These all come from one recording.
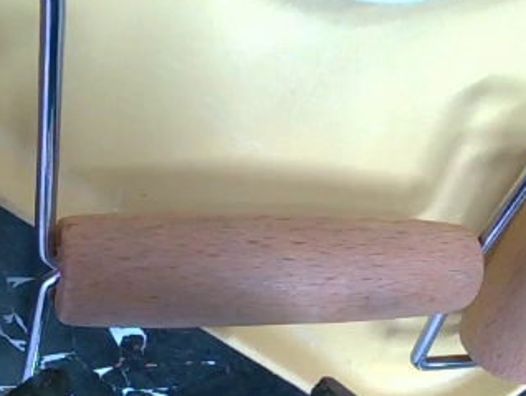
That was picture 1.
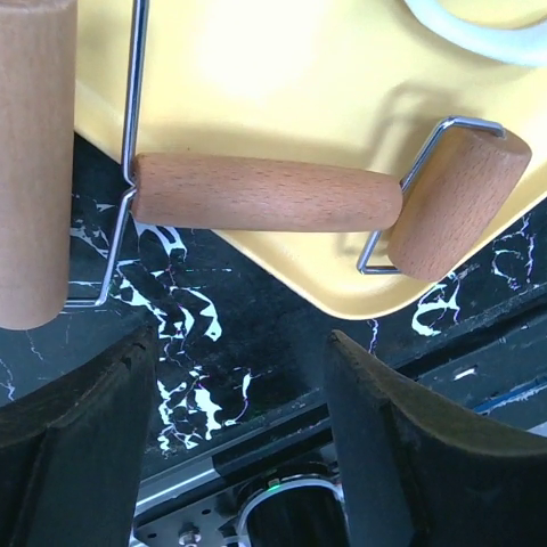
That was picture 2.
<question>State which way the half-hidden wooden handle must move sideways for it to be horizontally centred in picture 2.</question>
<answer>left</answer>
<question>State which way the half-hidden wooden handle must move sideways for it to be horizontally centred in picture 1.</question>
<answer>right</answer>
